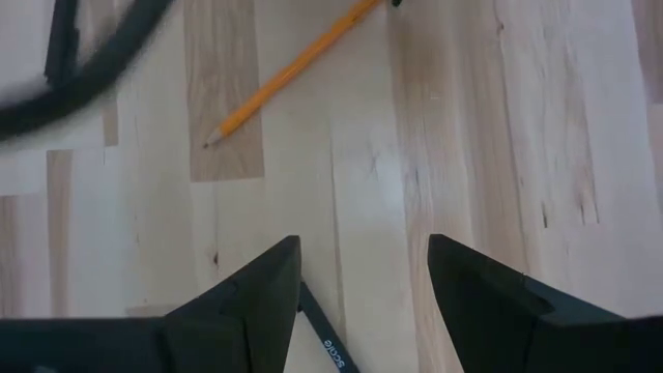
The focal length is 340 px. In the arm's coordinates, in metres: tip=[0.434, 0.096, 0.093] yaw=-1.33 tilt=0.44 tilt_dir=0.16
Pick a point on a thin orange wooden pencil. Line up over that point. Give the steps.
Thin orange wooden pencil: at (303, 61)
Spot straight below the gripper: (343, 230)
Offset right in the image ≈ -0.027 m
Offset up in the image ≈ 0.108 m
Image right, in the arm's axes = (cos(yaw), sin(yaw)) = (cos(-1.33), sin(-1.33)) = (0.238, -0.971)
Image up, in the arm's axes = (-sin(yaw), cos(yaw)) = (0.971, 0.238)
Move = offset right * image right + offset up * image up = -0.027 * (0.238, -0.971) + 0.108 * (0.971, 0.238) = (0.098, 0.052) m
Target = tip + move = (0.434, 0.096) + (0.098, 0.052) = (0.532, 0.148) m
Distance to move = sqrt(0.098^2 + 0.052^2) = 0.111 m
Lined up before moving (within 0.02 m)? 0.111 >= 0.02, so no
